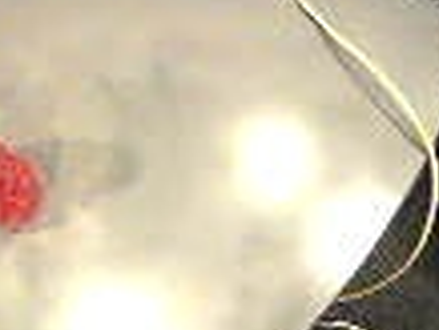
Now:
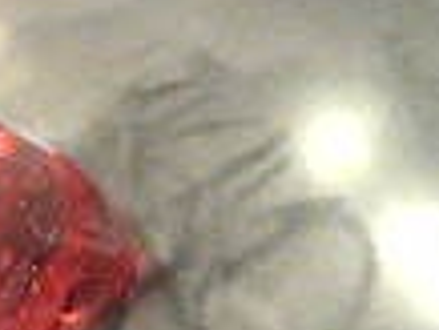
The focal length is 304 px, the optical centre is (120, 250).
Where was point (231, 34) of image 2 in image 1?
[63, 82]
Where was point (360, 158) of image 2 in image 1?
[109, 122]
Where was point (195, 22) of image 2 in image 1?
[49, 79]
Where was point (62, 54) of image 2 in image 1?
out of view
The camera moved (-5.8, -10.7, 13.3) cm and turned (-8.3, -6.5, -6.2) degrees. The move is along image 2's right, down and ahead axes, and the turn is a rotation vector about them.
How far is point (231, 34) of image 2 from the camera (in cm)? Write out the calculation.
Match in image 1: (63, 82)
Lens distortion: too large to triangulate
Estimated depth ≈ 11.8 cm
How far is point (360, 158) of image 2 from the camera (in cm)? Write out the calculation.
Match in image 1: (109, 122)
Lens distortion: too large to triangulate
Estimated depth ≈ 9.1 cm
